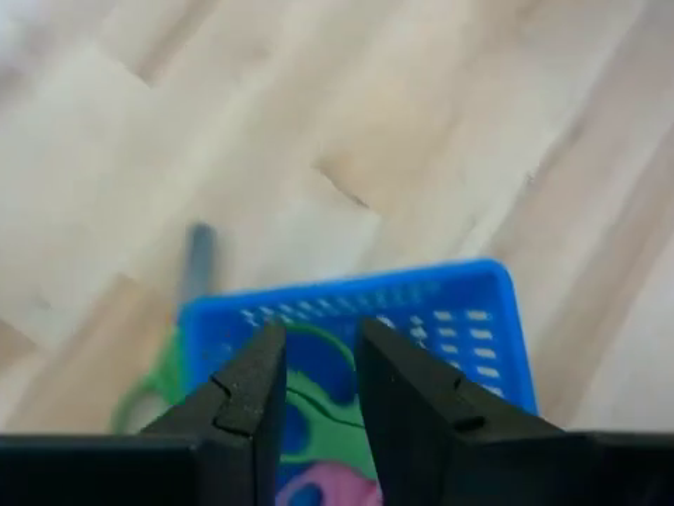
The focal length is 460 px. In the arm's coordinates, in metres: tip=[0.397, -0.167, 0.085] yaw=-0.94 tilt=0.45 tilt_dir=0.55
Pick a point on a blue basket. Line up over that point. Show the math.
Blue basket: pixel (465, 331)
Going straight down, the gripper lands at: (301, 324)
Offset right in the picture ≈ 0.066 m
Offset up in the picture ≈ -0.003 m
Picture right, in the arm's axes = (cos(yaw), sin(yaw)) = (cos(-0.94), sin(-0.94)) = (0.590, -0.808)
Picture up, in the arm's axes = (-sin(yaw), cos(yaw)) = (0.808, 0.590)
Move = offset right * picture right + offset up * picture up = 0.066 * (0.590, -0.808) + (-0.003) * (0.808, 0.590) = (0.037, -0.055) m
New position = tip + move = (0.397, -0.167) + (0.037, -0.055) = (0.434, -0.222) m
Distance to move = sqrt(0.037^2 + (-0.055)^2) = 0.066 m
Already lined up (within 0.02 m)? 0.066 >= 0.02, so no
